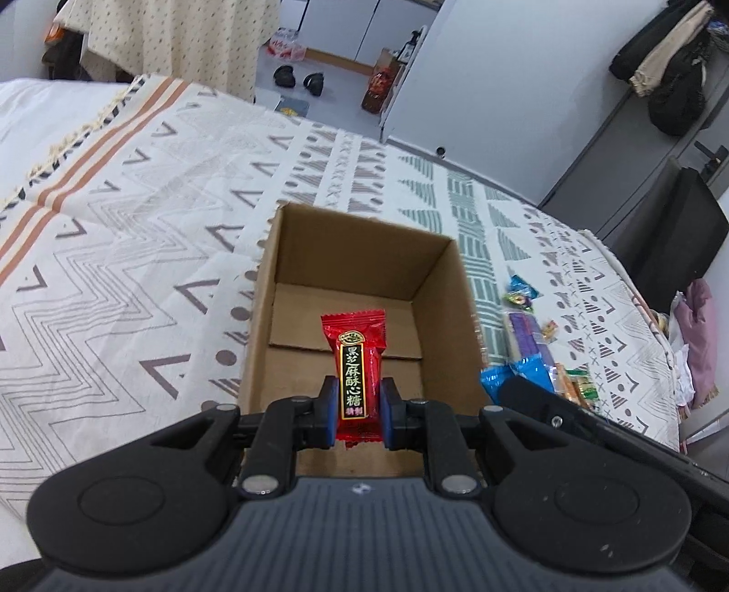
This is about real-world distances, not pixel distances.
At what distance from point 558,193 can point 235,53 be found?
1634 millimetres

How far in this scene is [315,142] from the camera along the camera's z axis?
0.522 m

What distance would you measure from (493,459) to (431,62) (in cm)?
161.2

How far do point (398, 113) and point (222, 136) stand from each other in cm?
124.4

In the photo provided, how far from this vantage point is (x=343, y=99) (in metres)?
1.757

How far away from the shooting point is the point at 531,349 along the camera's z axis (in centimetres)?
34.6

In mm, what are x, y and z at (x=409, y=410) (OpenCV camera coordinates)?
(16, 34, 104)

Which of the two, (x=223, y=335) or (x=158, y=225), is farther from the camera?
(x=158, y=225)

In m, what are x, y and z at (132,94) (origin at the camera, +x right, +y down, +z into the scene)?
(-0.411, -0.380, 0.421)

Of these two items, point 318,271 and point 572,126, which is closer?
point 318,271

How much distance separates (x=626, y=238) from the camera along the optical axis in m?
0.660

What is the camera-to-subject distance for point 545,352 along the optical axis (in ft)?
1.112

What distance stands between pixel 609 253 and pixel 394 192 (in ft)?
1.940

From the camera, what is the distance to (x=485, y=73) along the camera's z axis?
1.183 m

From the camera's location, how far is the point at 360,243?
0.290m

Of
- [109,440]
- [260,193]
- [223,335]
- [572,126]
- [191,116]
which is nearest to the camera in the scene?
[109,440]

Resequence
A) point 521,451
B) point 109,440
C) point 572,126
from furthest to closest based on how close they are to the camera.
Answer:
1. point 572,126
2. point 109,440
3. point 521,451

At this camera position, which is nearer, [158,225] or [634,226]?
[158,225]

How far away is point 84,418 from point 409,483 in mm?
261

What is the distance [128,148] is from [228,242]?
0.891ft

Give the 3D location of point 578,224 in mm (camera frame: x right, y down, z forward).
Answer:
(1035, -375, 1335)

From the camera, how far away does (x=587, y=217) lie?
127.4 centimetres

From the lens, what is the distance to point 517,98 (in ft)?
4.040
